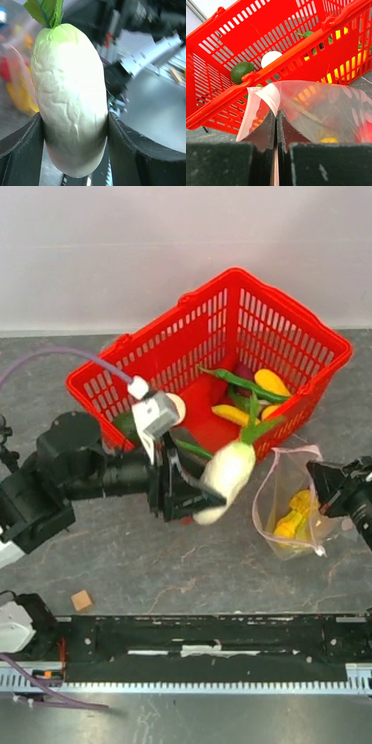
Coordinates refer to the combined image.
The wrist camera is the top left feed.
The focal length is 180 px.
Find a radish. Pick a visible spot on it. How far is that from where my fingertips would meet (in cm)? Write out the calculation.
Where the fingertips would meet: pixel (75, 115), depth: about 14.9 cm
Radish: pixel (71, 91), depth: about 11.2 cm
Ahead = object depth - fingertip depth = 11.2 - 14.9 = -3.7 cm
Right of the fingertips: about -0.2 cm
Down from the fingertips: about -1.9 cm
Straight-line distance = sqrt(ahead^2 + right^2 + down^2) = sqrt((-3.7)^2 + (-0.2)^2 + (-1.9)^2) = 4.2 cm
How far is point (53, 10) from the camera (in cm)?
11.4
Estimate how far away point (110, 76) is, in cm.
48.0
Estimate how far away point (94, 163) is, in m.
0.138
